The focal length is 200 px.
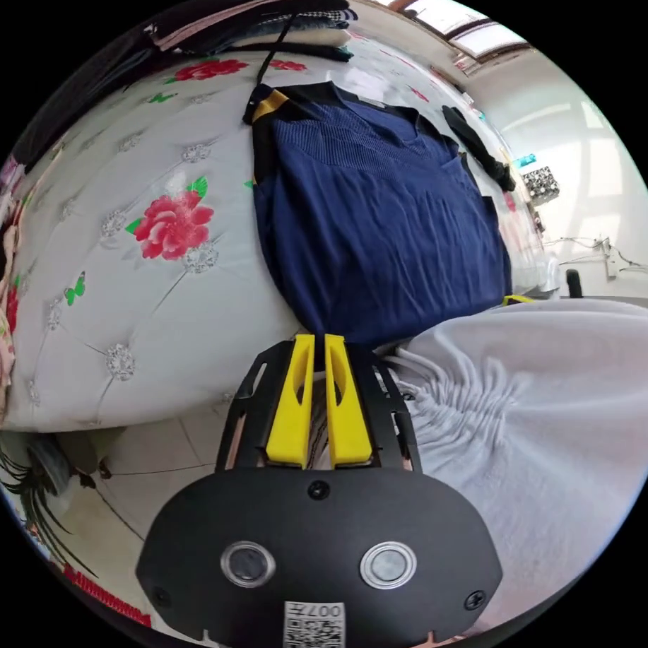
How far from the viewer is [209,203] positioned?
20.0 cm

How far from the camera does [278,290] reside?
0.226 metres

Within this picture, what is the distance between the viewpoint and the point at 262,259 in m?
0.220

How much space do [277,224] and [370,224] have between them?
0.134m

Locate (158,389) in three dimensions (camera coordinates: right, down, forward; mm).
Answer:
(-190, 71, 173)

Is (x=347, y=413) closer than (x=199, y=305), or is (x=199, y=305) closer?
(x=347, y=413)

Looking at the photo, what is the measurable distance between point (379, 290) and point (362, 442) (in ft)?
0.771

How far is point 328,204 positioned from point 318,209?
0.020m

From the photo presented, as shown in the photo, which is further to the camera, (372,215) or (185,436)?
(185,436)

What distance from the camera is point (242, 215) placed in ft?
0.704

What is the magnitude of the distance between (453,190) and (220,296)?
21.86 inches

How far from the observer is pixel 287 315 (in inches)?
9.03

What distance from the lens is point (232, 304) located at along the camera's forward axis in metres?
0.205

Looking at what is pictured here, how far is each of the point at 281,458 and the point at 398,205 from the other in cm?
36.2

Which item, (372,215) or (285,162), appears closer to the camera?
(285,162)

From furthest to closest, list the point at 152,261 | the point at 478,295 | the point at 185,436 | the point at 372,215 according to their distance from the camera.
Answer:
1. the point at 185,436
2. the point at 478,295
3. the point at 372,215
4. the point at 152,261

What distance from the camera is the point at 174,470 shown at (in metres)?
0.898

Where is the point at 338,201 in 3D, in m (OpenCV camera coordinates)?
(0.021, -0.172, 0.249)

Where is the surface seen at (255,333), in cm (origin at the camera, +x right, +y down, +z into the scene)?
(-7.7, 1.0, 21.5)

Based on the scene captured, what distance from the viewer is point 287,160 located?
0.217m

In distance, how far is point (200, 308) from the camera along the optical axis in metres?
0.191

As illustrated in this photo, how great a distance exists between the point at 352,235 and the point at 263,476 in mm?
272

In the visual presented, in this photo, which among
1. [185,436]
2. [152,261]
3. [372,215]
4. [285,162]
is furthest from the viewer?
[185,436]
